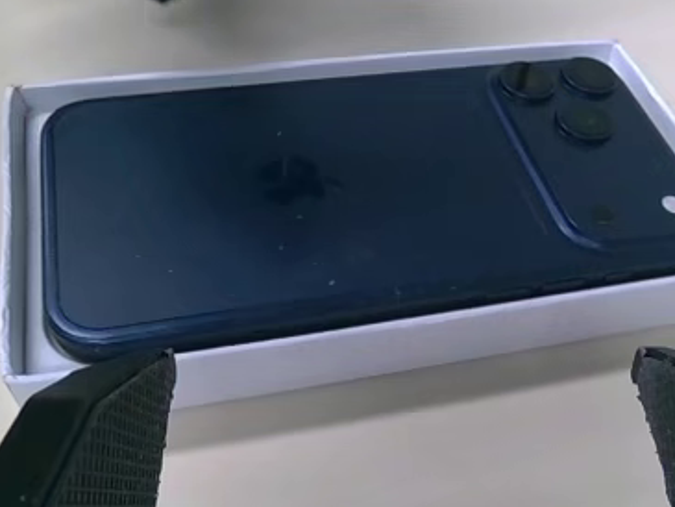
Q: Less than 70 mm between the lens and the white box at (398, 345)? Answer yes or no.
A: No
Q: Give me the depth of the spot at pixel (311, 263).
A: 166 mm
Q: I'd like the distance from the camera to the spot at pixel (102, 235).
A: 168 mm
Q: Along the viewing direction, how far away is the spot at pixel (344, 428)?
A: 162 mm
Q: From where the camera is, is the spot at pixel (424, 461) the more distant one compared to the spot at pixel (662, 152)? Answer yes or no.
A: No
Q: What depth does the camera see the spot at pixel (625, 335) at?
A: 187 mm
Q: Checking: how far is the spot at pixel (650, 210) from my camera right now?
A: 187 mm
